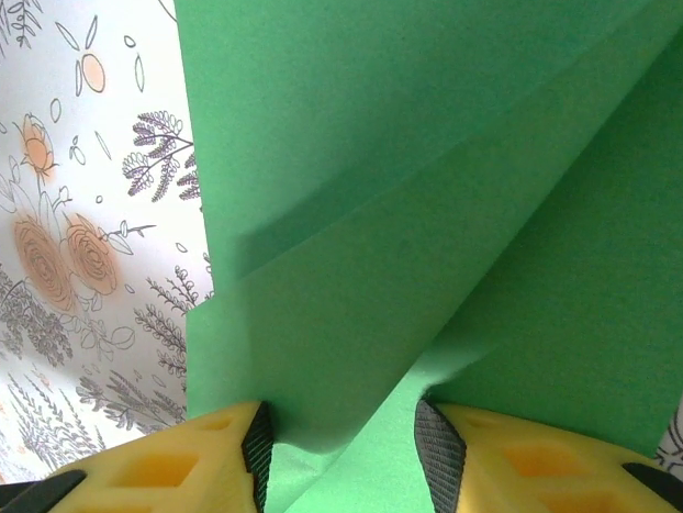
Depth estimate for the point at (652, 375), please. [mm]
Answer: 63 mm from the camera.
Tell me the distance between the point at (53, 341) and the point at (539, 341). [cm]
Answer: It comes to 21.0 cm.
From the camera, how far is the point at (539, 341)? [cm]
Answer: Approximately 7.0 cm.
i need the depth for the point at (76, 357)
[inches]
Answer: The point at (76, 357) sits about 7.5 in away.
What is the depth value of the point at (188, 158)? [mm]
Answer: Its depth is about 101 mm.
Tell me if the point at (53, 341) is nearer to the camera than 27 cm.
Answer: Yes.
